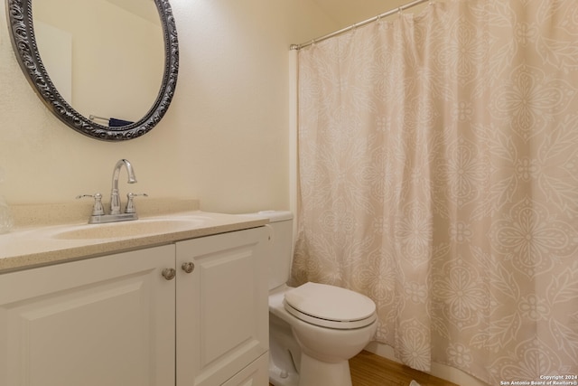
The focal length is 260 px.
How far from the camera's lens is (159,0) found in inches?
43.8

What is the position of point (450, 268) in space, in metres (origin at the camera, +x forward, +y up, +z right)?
(1.35, -0.39, 0.83)

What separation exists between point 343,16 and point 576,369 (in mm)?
2635

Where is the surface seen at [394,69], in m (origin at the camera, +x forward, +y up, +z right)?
(1.46, 0.69, 0.59)

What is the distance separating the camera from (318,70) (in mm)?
1777

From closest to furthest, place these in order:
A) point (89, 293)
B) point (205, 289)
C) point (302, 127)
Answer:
point (89, 293)
point (205, 289)
point (302, 127)

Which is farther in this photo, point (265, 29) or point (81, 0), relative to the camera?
point (265, 29)

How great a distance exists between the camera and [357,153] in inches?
62.9

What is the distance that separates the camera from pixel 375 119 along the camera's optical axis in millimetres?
1538

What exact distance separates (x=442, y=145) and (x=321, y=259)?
98cm

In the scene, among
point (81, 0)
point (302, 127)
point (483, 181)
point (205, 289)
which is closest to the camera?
point (205, 289)

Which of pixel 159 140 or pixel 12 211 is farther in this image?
pixel 159 140

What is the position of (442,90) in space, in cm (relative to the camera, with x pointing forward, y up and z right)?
(136, 53, 79)

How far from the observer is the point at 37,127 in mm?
862

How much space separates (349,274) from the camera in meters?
1.63

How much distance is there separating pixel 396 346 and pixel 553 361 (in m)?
0.64

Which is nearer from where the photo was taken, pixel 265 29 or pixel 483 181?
pixel 483 181

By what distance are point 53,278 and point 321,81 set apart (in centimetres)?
169

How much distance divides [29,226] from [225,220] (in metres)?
0.59

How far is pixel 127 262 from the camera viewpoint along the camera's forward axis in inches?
23.7

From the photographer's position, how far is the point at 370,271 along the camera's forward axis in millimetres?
1559

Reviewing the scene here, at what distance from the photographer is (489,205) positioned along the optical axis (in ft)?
4.04

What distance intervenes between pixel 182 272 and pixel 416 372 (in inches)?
56.7
